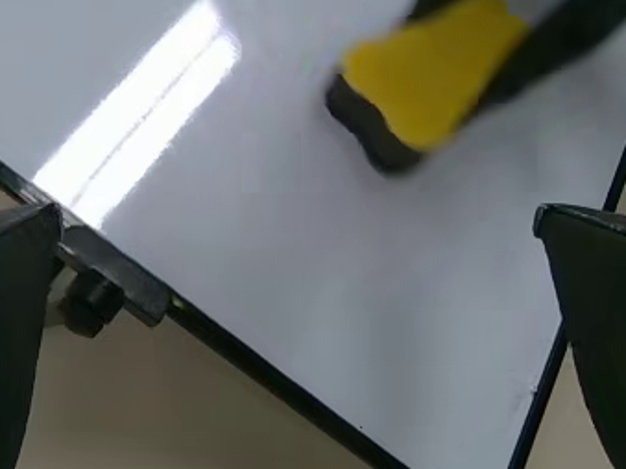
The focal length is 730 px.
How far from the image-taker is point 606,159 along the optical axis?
23.9 centimetres

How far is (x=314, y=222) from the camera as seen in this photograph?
0.194 metres

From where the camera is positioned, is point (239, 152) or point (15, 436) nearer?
point (15, 436)

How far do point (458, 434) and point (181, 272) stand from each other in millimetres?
82

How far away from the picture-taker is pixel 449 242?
0.681 ft

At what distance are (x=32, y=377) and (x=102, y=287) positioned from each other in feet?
0.201

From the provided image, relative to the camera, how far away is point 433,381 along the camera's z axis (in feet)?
0.640

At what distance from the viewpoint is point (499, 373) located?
20.3 cm

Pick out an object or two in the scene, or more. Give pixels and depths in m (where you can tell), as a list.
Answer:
- yellow eraser (427,76)
- whiteboard (207,200): 0.184 m

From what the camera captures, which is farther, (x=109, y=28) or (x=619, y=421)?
(x=109, y=28)

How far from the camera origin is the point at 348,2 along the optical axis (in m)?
0.218

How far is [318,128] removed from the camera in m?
0.202

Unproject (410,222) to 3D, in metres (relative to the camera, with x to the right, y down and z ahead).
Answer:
(0.027, -0.004, 0.205)

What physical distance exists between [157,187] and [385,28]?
89mm

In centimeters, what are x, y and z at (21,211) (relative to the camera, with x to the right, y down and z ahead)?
(-3.8, -0.3, 9.1)

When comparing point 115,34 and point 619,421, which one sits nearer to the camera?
point 619,421

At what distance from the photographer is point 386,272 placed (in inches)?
7.80

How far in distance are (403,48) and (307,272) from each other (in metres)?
0.072
